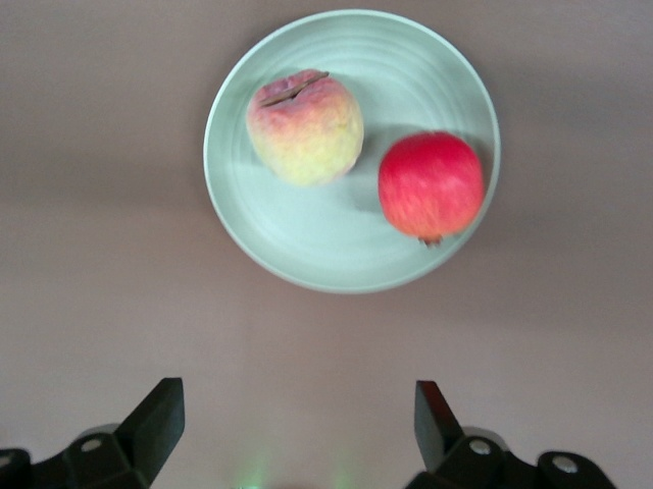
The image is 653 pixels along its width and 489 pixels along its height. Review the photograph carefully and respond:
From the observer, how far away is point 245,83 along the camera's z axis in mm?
278

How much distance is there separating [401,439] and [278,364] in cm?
21.1

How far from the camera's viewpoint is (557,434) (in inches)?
20.12

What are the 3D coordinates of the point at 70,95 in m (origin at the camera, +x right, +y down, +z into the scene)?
(-0.198, -0.116, 0.300)

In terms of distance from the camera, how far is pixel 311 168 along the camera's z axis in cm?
26.7

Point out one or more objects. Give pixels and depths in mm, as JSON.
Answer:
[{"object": "pomegranate", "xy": [431, 186], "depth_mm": 257}, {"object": "green plate", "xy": [306, 255], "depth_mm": 361}]

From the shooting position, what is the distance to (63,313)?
0.416 m

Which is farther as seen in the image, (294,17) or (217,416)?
(217,416)

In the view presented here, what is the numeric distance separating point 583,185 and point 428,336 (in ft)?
0.676

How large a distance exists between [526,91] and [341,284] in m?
0.217

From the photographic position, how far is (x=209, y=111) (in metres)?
0.304

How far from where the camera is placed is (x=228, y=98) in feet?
0.922

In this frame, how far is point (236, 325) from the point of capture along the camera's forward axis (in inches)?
16.56

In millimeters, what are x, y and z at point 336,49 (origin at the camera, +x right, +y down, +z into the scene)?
(5, -137, 273)

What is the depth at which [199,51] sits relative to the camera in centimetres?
28.3

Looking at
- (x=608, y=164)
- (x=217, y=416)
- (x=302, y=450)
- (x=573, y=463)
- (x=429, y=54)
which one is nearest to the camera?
(x=573, y=463)

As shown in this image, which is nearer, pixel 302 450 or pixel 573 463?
pixel 573 463

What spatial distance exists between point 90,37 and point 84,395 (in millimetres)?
418
